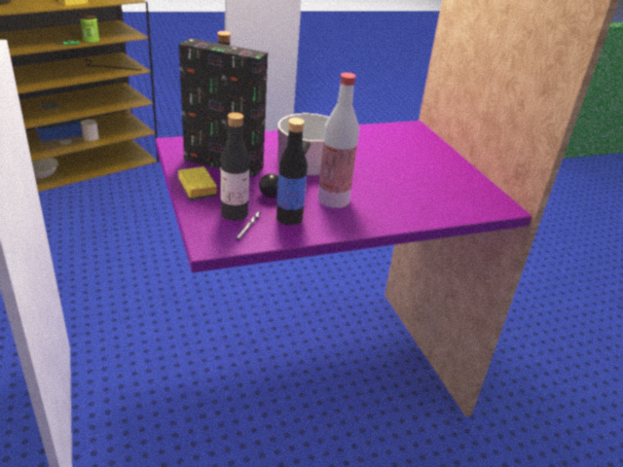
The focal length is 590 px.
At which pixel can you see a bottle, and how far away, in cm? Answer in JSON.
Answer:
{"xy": [292, 177], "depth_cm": 121.6}

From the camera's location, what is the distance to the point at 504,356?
2.027 meters

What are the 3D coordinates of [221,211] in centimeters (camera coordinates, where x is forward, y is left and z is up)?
(128.9, 19.8, 4.8)

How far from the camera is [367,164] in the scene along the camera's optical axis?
61.22 inches

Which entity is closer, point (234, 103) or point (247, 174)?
point (247, 174)

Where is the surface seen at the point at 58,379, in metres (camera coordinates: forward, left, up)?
(1.513, 0.651, -0.377)

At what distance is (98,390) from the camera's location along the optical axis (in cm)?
176.6

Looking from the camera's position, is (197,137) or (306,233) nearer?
(306,233)

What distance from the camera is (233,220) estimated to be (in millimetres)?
1279

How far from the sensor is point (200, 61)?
1.333 meters

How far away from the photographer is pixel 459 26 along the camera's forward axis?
1.585m

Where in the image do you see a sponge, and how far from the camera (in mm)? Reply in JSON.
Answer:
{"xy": [197, 183], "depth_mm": 1343}

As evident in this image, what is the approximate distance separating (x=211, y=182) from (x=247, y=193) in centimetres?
13.1

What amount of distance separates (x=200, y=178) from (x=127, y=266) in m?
1.046

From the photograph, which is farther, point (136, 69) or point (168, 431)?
point (136, 69)

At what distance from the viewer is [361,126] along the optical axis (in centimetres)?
176.0

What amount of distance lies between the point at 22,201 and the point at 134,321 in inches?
32.56

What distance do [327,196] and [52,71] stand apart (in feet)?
6.110

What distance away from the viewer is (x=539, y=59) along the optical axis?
131.7 centimetres
